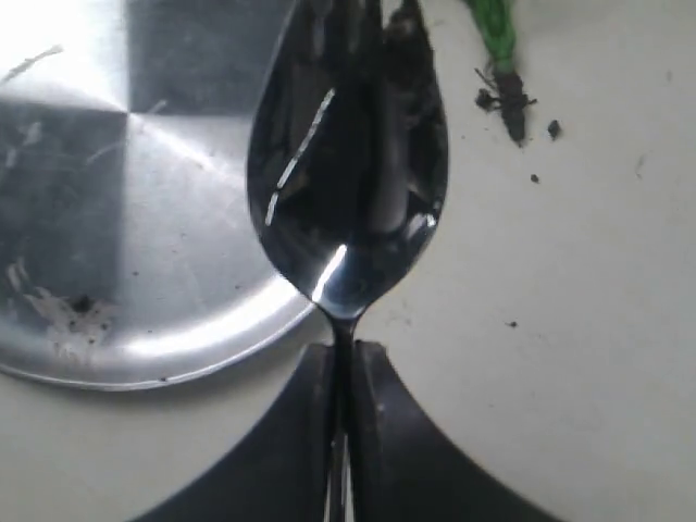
Does the photo show a silver spoon? Write 1 for yes and 0 for no.
1
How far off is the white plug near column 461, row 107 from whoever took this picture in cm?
Not visible
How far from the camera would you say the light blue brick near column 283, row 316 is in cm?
Light blue brick not found
